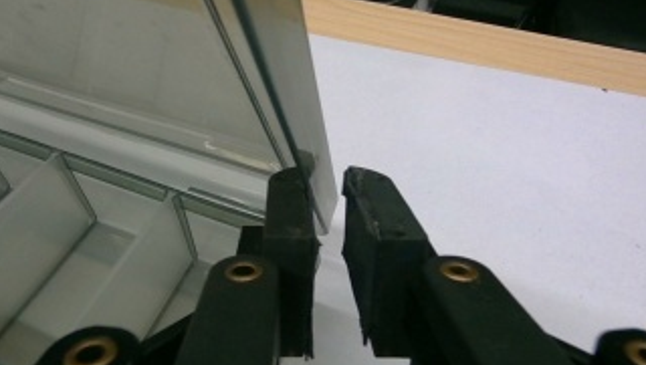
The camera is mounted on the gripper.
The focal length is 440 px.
Of the spot at (548, 103) and the spot at (142, 208), which one is farther from the camera?
The spot at (548, 103)
camera to the spot at (344, 325) distance pls
[cm] Roughly is fine.
16 cm
Taking depth into account, what's the distance between the spot at (299, 301) and the spot at (548, 103) in cm? Roughly is fine.
21 cm
Give me the range from the camera to the spot at (299, 301). [cm] Roughly is fine.
8 cm
Depth-wise, which is further back, the spot at (83, 275) or the spot at (344, 3)?
The spot at (344, 3)
Estimate how far from the lens the spot at (31, 269) is. [cm] Roughly is fine.
15 cm
how far between the spot at (31, 269) and the spot at (344, 3)
[cm] Roughly is fine.
29 cm
